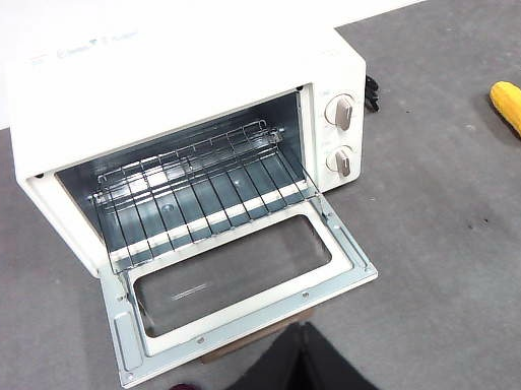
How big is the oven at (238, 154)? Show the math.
Physical size ≈ 35.6 cm
Edge pixels: (59, 232), (363, 101)
Size in the image = sqrt((363 - 59)^2 + (232 - 101)^2) = 331 px
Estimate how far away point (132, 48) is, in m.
0.53
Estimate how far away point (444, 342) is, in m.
0.51
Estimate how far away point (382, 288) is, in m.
0.56
